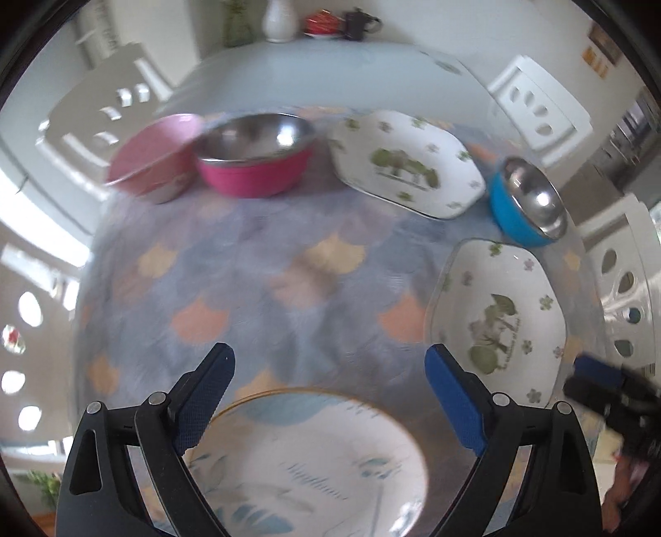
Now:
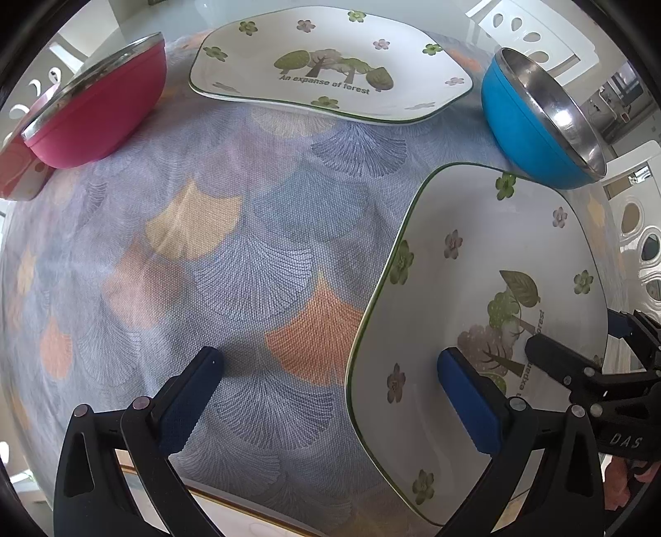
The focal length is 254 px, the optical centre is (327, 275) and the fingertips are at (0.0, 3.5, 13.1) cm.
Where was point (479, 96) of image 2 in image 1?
[488, 190]
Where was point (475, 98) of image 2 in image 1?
[487, 188]
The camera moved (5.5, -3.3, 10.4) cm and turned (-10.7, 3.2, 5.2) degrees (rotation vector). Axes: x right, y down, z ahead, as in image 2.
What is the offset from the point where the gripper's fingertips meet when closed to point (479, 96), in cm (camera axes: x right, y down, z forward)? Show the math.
Match in image 1: (488, 190)
Lens distortion: too large to triangulate
Estimated depth ≈ 14.2 cm
Right of the camera ≈ 12.6 cm
Down from the camera ≈ -14.9 cm
Offset = (right, down, depth) - fingertips = (12.6, -14.9, 14.2) - (0.0, 3.5, 13.1) = (12.6, -18.4, 1.1) cm
If I closed now, would that point be between the fingertips? no
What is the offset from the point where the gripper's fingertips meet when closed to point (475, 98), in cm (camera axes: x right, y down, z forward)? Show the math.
Match in image 1: (487, 188)
Lens distortion: too large to triangulate
Estimated depth ≈ 14.0 cm
Right of the camera ≈ 11.9 cm
Down from the camera ≈ -14.2 cm
Offset = (right, down, depth) - fingertips = (11.9, -14.2, 14.0) - (0.0, 3.5, 13.1) = (11.9, -17.7, 0.9) cm
If I closed now, would that point be between the fingertips? no
